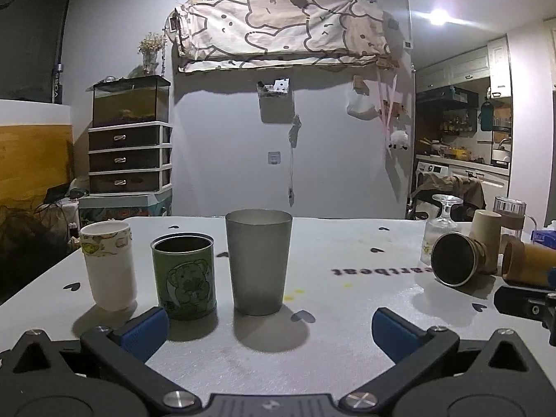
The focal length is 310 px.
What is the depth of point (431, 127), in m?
3.234
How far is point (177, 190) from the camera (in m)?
1.387
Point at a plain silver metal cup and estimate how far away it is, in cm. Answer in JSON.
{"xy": [258, 233], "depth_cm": 32.3}
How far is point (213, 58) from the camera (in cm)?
116.9
